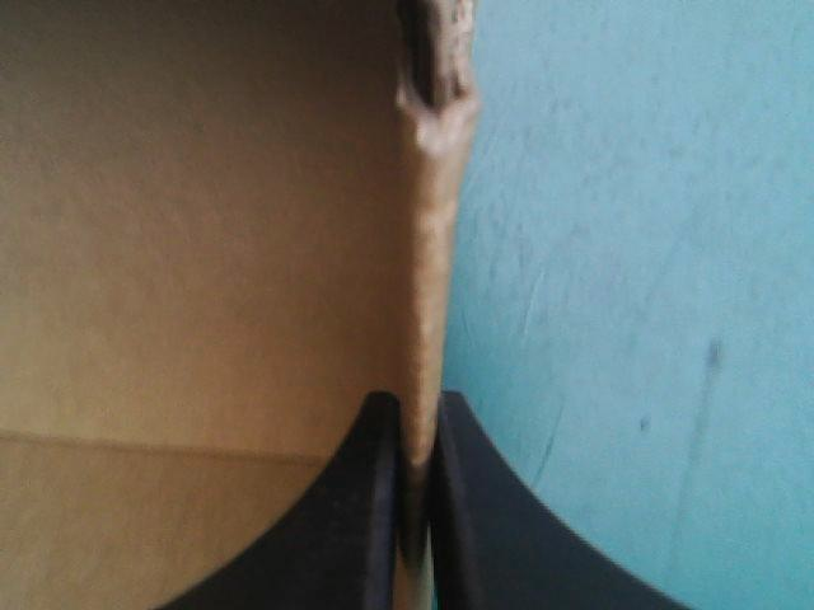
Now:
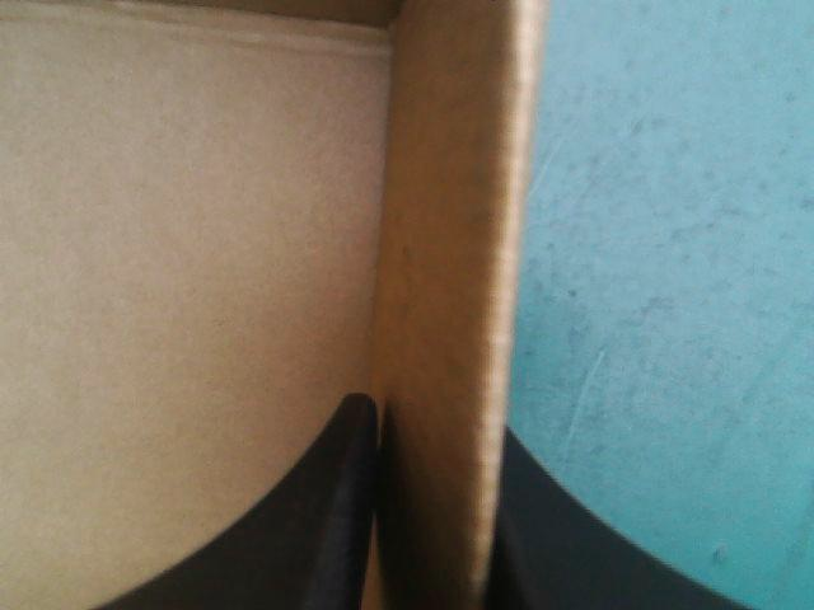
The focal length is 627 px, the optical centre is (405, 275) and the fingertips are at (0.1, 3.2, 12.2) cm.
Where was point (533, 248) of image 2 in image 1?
[491, 197]
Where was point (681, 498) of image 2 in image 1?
[609, 379]
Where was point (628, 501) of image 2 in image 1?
[572, 383]
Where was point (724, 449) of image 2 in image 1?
[637, 339]
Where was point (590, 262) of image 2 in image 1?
[530, 203]
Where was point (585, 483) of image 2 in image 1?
[539, 372]
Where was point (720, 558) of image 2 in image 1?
[645, 426]
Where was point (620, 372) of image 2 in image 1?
[556, 284]
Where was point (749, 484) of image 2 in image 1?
[658, 365]
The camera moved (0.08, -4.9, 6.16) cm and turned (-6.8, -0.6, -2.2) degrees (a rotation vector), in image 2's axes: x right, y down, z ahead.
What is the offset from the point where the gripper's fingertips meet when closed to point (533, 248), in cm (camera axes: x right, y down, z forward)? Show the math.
Same point in image 1: (491, 197)
Lens distortion: small
Without the rotation = (491, 197) rotated by (6.8, 0.6, 2.2) degrees = (504, 123)
Shift in y = 123 - 248 = -125 px
Pixels from centre = 123 - 275 = -152 px
Depth = (focal length * move down - pixels from centre * move ahead) / shift = (627 * (-4.9) - (-152) * 6.16) / (-125) = (-3072.3 - (-936.32)) / (-125) = -2135.98 / (-125) = 17.1 cm
Right of the camera = (x - centre x) * depth / focal length = (533 - 405) * 17.1 / 627 = 3.5 cm
Down from the camera = (y - centre y) * depth / focal length = (248 - 275) * 17.1 / 627 = -0.7 cm
Offset = (right, down, depth) - fingertips = (3.5, -0.7, 17.1) - (0.1, 3.2, 12.2) = (3.4, -3.9, 4.9) cm
Is that point where the fingertips would close? no
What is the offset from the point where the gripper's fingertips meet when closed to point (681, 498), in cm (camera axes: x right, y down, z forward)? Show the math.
Same point in image 1: (609, 379)
Lens distortion: small
Without the rotation = (609, 379) rotated by (6.8, 0.6, 2.2) degrees = (611, 312)
Shift in y = 312 - 498 = -186 px
Pixels from centre = 312 - 275 = 37 px
Depth = (focal length * move down - pixels from centre * move ahead) / shift = (627 * (-4.9) - 37 * 6.16) / (-186) = (-3072.3 - 227.92) / (-186) = -3300.22 / (-186) = 17.7 cm
Right of the camera = (x - centre x) * depth / focal length = (681 - 405) * 17.7 / 627 = 7.8 cm
Down from the camera = (y - centre y) * depth / focal length = (498 - 275) * 17.7 / 627 = 6.3 cm
Offset = (right, down, depth) - fingertips = (7.8, 6.3, 17.7) - (0.1, 3.2, 12.2) = (7.7, 3.1, 5.5) cm
Is that point where the fingertips would close? no
